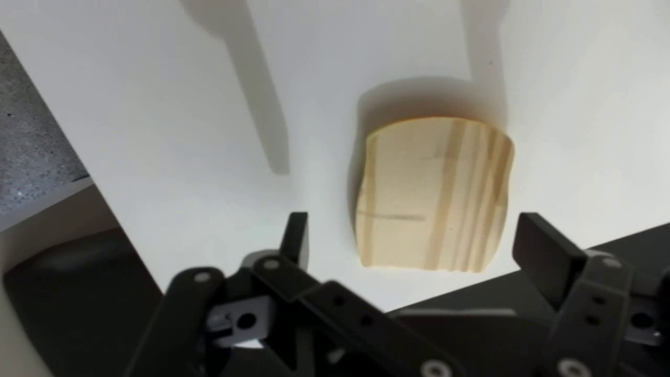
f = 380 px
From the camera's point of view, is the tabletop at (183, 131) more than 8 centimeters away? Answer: Yes.
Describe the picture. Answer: A pale, striped wooden piece with curved edges lies on a white surface between the black fingers of a gripper.
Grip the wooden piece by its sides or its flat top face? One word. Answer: Sides
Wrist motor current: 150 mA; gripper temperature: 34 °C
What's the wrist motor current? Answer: 150 mA
